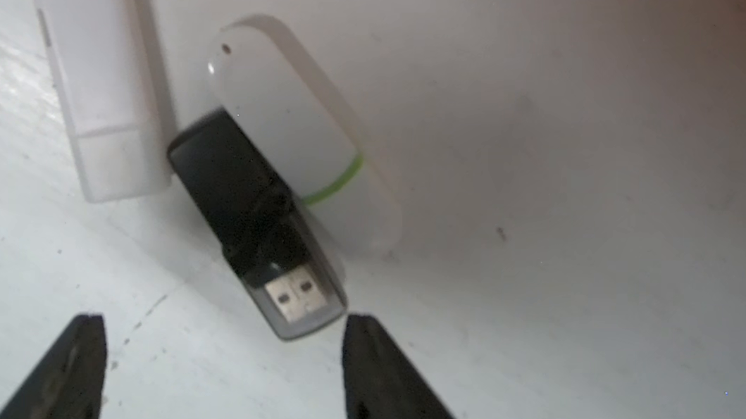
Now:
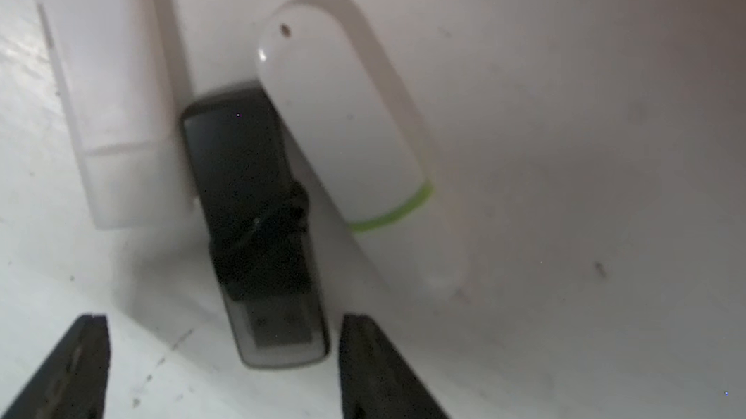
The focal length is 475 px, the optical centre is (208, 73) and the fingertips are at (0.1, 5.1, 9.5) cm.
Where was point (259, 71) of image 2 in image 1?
[210, 82]
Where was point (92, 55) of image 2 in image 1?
[84, 54]
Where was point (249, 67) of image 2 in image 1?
[205, 79]
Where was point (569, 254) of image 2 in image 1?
[479, 213]
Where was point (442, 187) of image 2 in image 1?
[376, 161]
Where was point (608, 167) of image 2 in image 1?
[501, 145]
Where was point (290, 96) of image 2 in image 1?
[237, 101]
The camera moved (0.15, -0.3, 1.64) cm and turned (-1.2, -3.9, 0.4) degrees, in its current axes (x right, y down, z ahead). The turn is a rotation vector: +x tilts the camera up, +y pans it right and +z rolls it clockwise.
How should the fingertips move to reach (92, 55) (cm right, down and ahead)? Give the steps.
Same point in image 1: (84, 54)
Lens distortion: small
Corrected for the turn = (84, 54) rotated by (1.2, 3.9, -0.4) degrees = (118, 45)
Disparity in x = 118 − 92 = 26 px
Pixels from centre = 118 − 208 = -90 px
Depth = (focal length × move right − pixels from centre × move ahead) ÷ disparity = (475 × 0.15 − (-90) × 1.64) ÷ 26 = (71.25 − (-147.6)) ÷ 26 = 218.85 ÷ 26 = 8.4 cm
Right of the camera = (x − centre x) × depth ÷ focal length = (92 − 208) × 8.4 ÷ 475 = -2.1 cm
Down from the camera = (y − centre y) × depth ÷ focal length = (55 − 73) × 8.4 ÷ 475 = -0.3 cm
Offset = (right, down, depth) − fingertips = (-2.1, -0.3, 8.4) − (0.1, 5.1, 9.5) = (-2.2, -5.4, -1.1) cm
Between the fingers? no
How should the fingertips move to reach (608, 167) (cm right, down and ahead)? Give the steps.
Same point in image 1: (501, 145)
Lens distortion: small
Corrected for the turn = (501, 145) rotated by (1.2, 3.9, -0.4) degrees = (547, 136)
Disparity in x = 547 − 608 = -61 px
Pixels from centre = 547 − 208 = 339 px
Depth = (focal length × move right − pixels from centre × move ahead) ÷ disparity = (475 × 0.15 − 339 × 1.64) ÷ (-61) = (71.25 − 555.96) ÷ (-61) = -484.71 ÷ (-61) = 7.9 cm
Right of the camera = (x − centre x) × depth ÷ focal length = (608 − 208) × 7.9 ÷ 475 = 6.7 cm
Down from the camera = (y − centre y) × depth ÷ focal length = (167 − 73) × 7.9 ÷ 475 = 1.6 cm
Offset = (right, down, depth) − fingertips = (6.7, 1.6, 7.9) − (0.1, 5.1, 9.5) = (6.6, -3.5, -1.6) cm
Between the fingers? no
